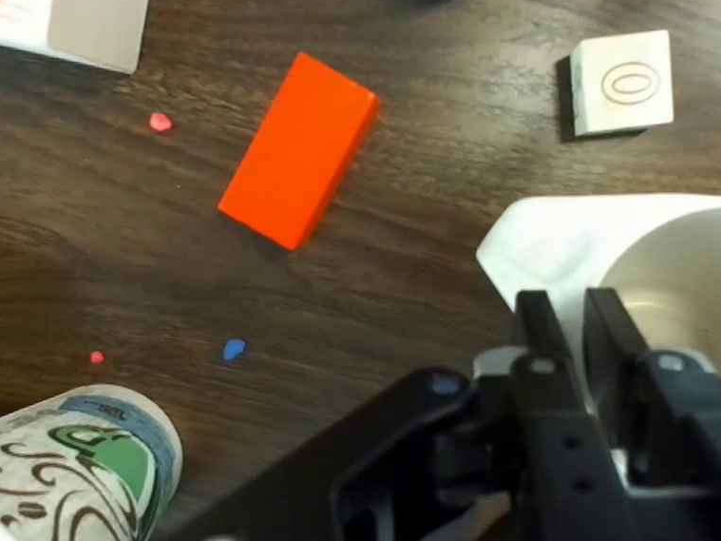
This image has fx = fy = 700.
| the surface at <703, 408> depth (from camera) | 104 mm |
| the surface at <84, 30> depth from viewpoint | 222 mm |
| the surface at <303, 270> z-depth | 270 mm |
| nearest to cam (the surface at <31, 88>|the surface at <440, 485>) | The surface at <440, 485> |
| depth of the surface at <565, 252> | 190 mm |
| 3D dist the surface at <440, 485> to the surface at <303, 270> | 156 mm |
